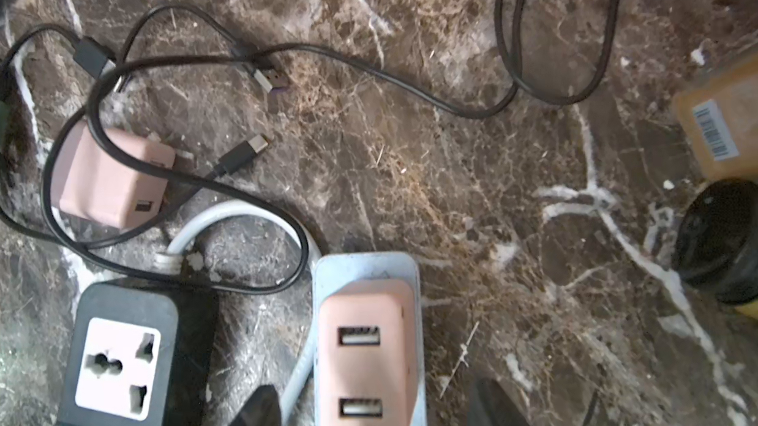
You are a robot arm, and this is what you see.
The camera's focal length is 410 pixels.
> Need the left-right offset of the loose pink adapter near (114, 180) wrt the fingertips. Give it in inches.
5 left
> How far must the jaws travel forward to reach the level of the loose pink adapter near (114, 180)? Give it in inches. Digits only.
4
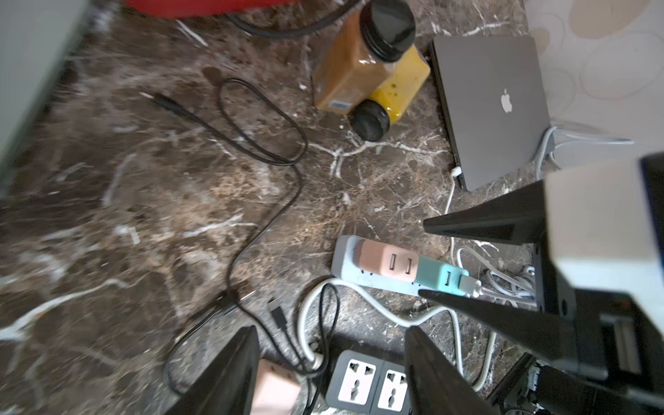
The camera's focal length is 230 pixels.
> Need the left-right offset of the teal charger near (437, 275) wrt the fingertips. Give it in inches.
4 right
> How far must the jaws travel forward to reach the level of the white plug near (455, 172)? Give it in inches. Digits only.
10
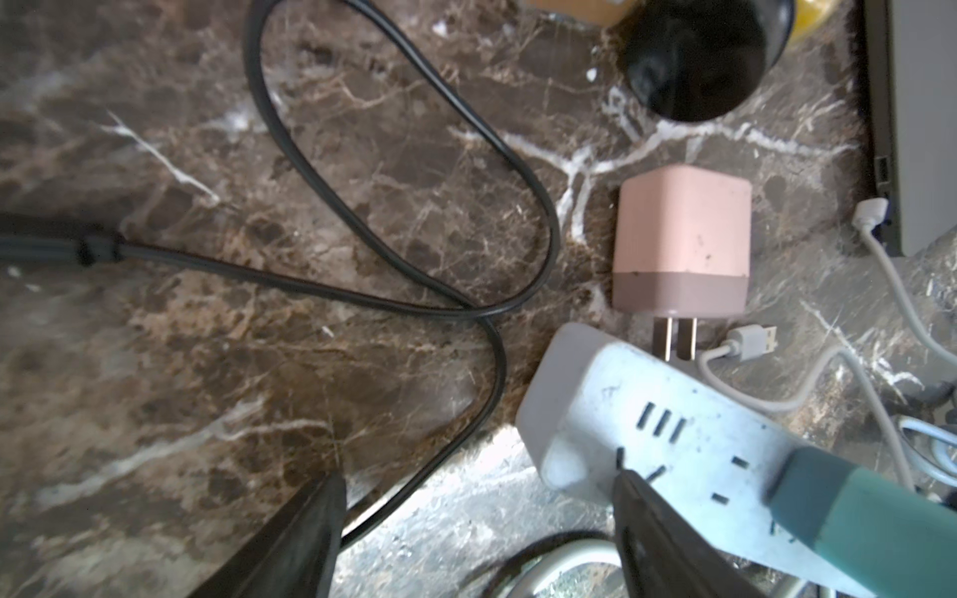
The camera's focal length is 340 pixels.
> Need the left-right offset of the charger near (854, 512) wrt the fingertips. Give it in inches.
4 right
